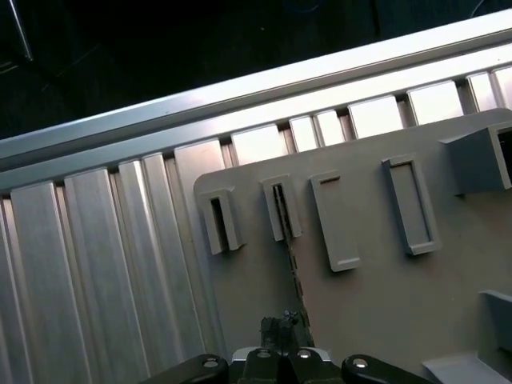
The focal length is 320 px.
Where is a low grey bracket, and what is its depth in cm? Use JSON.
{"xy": [408, 186], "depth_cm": 18.5}
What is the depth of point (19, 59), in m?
0.925
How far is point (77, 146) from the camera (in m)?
0.214
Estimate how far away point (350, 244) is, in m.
0.186
